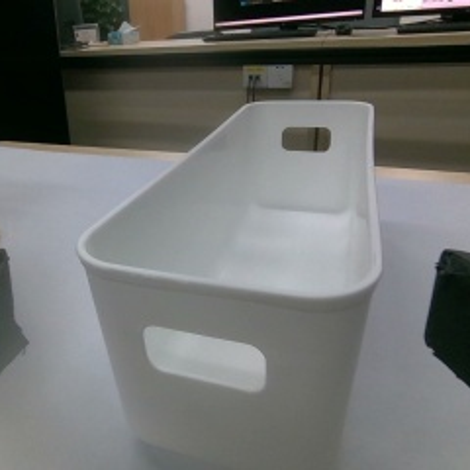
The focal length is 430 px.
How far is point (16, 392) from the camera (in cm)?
21.7
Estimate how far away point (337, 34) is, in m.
1.478
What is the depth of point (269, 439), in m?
0.149
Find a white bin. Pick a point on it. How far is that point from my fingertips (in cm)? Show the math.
Where the fingertips would meet: pixel (213, 258), depth ≈ 11.2 cm
White bin: pixel (234, 259), depth ≈ 31.4 cm
Forward = object depth − fingertip depth = 31.4 − 11.2 = 20.2 cm
Right of the fingertips ≈ 3.1 cm
Down from the fingertips ≈ 1.2 cm
Total distance = √(forward² + right² + down²) = √(20.2² + 3.1² + 1.2²) = 20.5 cm
